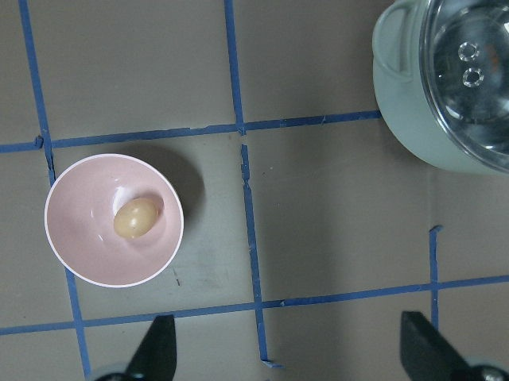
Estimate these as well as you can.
how much do we shift the wrist sideways to center the fingers on the egg at (135,218)
A) left: 153 mm
B) right: 153 mm

A) left: 153 mm

From where the fingers are now, what move reaches the lid at (465,32)? Give all three directions.
A) left: 220 mm, down: 208 mm, forward: 268 mm
B) right: 220 mm, up: 208 mm, forward: 268 mm
C) right: 220 mm, down: 208 mm, forward: 268 mm
D) left: 220 mm, up: 208 mm, forward: 268 mm

B) right: 220 mm, up: 208 mm, forward: 268 mm

Along the approach axis, how far is the egg at (135,218) ahead of the jaws?
A) 131 mm
B) 268 mm

B) 268 mm

